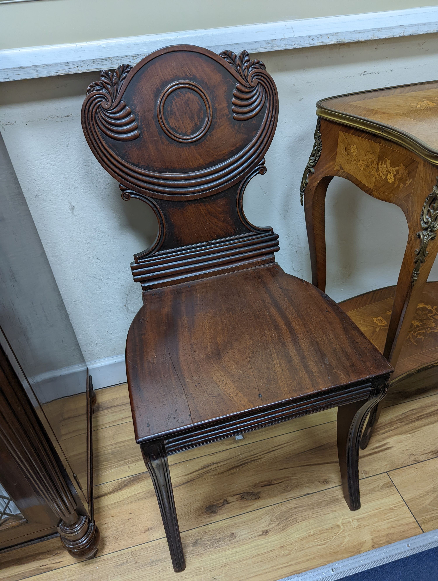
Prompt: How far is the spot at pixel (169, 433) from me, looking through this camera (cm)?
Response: 83.3 centimeters

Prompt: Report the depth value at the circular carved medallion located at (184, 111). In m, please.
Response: 1.013 meters

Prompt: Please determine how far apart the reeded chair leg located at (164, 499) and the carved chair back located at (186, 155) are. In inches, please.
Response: 25.8 inches

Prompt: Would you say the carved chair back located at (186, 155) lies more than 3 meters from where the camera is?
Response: no

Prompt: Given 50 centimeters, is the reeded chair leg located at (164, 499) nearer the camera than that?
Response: no

